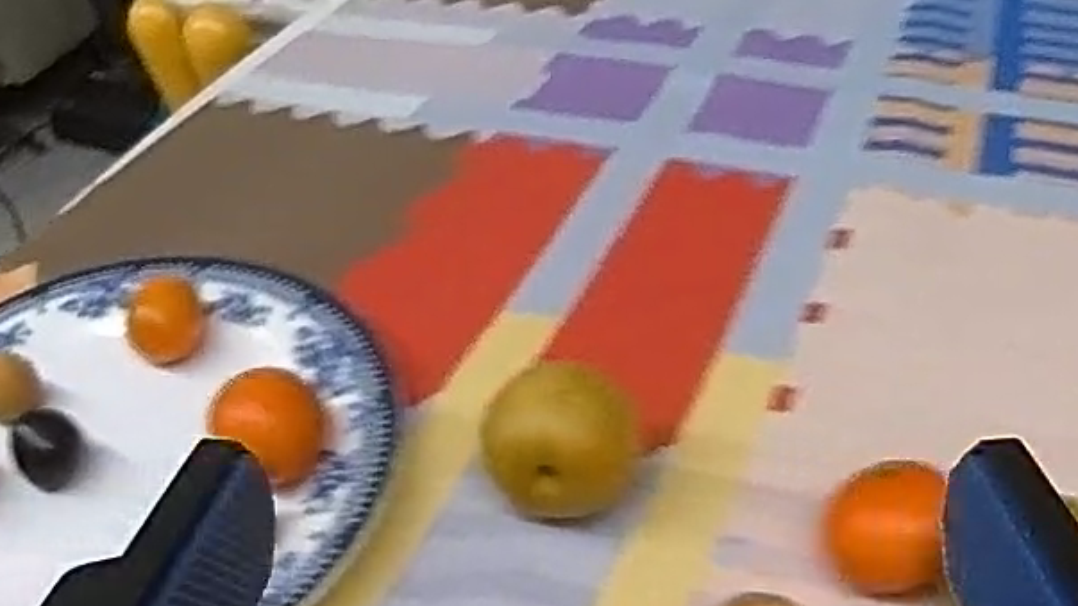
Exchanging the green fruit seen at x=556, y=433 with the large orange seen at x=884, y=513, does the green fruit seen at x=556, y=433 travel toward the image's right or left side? Right
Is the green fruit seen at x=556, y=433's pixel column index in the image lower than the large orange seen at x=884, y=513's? Yes
